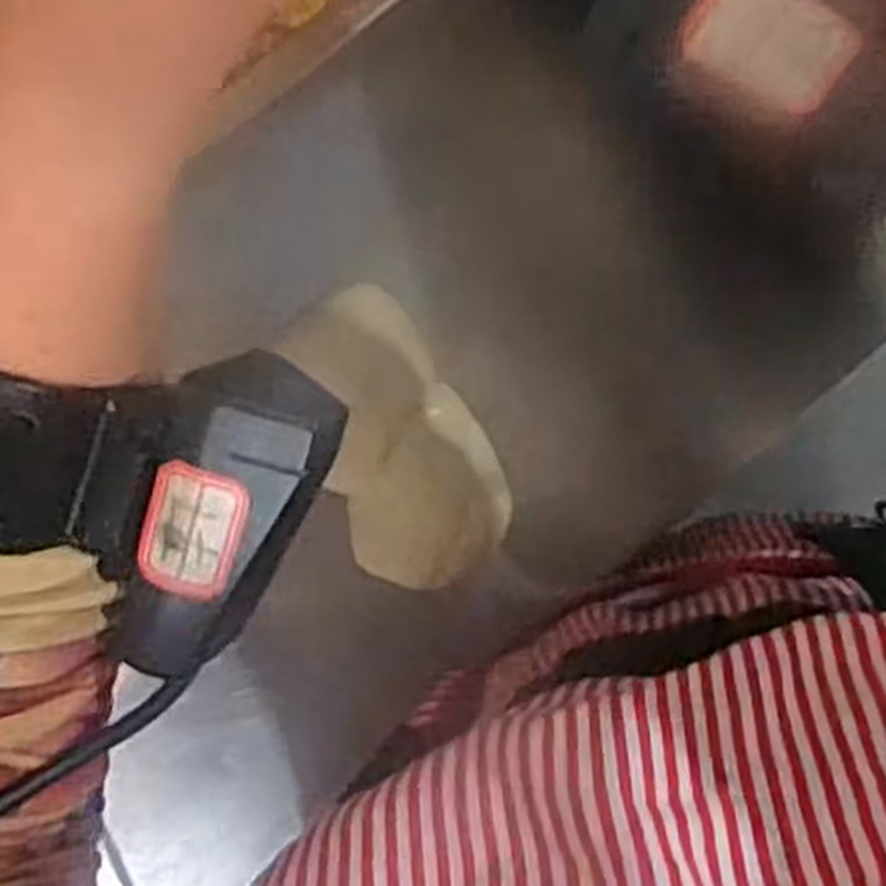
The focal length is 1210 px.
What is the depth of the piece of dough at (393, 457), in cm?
50.3
